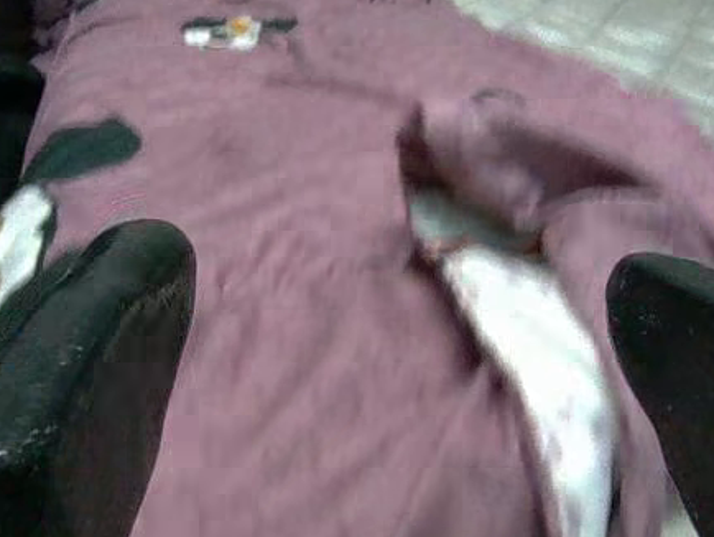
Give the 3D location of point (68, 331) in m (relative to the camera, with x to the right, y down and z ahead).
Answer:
(-0.029, 0.006, 0.066)

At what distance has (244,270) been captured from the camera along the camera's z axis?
29.9cm

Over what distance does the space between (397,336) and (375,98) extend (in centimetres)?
28.0

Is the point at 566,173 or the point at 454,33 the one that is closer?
the point at 566,173

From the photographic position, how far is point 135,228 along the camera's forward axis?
0.094m

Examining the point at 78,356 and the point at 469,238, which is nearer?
the point at 78,356

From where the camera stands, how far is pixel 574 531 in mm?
164

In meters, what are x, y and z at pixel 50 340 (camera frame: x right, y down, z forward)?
(-0.030, 0.007, 0.065)

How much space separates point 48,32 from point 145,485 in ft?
4.290

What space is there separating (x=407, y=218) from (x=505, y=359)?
0.123m

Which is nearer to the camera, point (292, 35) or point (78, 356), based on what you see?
point (78, 356)

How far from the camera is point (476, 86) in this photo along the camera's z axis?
50.3 cm

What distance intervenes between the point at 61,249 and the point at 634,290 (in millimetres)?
310

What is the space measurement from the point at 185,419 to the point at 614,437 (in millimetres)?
130

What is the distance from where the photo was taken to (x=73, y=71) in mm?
605

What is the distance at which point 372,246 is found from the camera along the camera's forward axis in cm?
31.1

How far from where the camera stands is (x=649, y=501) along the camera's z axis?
0.172 meters

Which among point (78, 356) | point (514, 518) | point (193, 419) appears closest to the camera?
point (78, 356)

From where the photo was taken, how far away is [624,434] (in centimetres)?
17.7

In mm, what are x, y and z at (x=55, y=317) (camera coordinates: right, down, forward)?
(-31, 5, 68)

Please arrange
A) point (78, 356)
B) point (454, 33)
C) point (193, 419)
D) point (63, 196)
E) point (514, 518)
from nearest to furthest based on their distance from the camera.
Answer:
point (78, 356), point (514, 518), point (193, 419), point (63, 196), point (454, 33)

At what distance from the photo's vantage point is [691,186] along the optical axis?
0.863 ft
